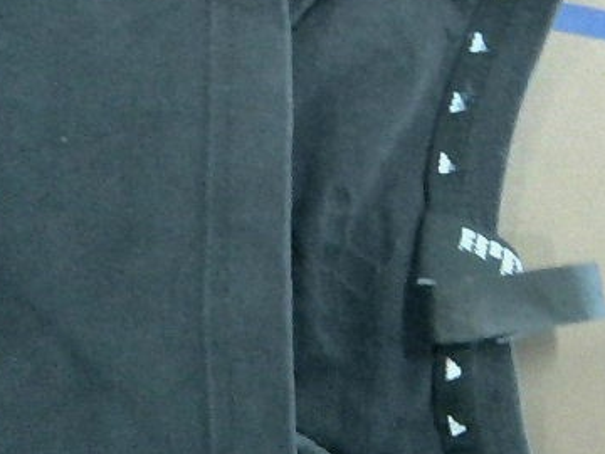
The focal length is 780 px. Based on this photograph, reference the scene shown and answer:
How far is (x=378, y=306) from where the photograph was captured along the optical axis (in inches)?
8.79

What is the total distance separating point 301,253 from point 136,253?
0.148 ft

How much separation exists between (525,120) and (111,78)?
0.127 metres

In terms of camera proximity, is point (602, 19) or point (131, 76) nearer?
point (131, 76)

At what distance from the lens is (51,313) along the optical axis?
0.197 meters

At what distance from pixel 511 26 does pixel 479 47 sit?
0.040 ft

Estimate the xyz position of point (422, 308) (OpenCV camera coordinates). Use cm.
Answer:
(3.4, 2.3, 22.3)

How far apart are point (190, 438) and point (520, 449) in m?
0.092

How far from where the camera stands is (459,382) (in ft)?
0.732

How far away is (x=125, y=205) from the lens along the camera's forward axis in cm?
20.3

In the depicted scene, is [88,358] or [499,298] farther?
[499,298]

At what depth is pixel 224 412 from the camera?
205mm

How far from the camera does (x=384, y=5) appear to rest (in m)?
0.226

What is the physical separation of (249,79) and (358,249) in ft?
0.186

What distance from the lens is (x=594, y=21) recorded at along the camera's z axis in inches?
9.94

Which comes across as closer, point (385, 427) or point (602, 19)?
point (385, 427)

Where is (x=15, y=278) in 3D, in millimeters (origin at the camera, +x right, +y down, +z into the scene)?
(-72, 13, 195)

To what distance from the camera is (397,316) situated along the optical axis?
0.733 feet

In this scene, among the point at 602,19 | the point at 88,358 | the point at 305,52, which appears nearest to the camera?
the point at 88,358

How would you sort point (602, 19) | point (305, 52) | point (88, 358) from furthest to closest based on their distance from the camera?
point (602, 19) → point (305, 52) → point (88, 358)

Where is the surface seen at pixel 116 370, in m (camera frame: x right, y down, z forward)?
(-0.047, 0.036, 0.199)

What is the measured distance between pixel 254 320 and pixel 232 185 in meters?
0.036

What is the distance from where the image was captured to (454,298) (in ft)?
0.729
